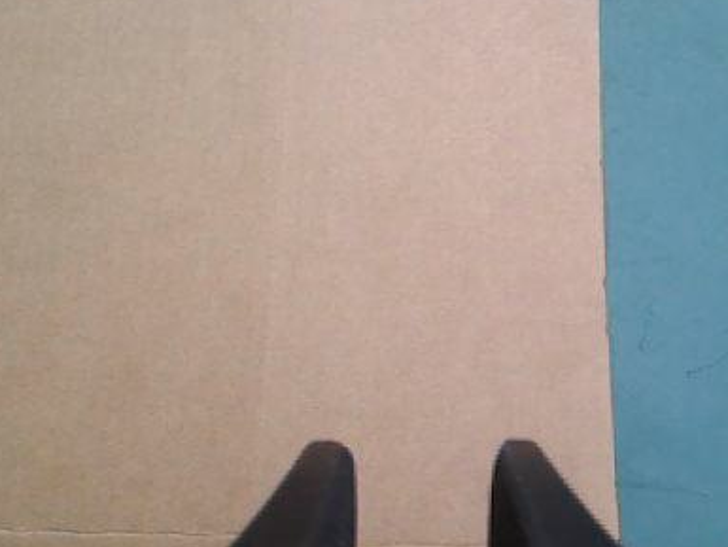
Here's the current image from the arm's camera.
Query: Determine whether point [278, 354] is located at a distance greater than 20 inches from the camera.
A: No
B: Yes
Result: A
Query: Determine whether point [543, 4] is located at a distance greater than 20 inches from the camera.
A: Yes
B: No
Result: B
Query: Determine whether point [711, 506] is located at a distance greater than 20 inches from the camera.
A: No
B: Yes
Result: A
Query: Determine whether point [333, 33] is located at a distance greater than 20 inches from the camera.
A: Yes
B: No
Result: B
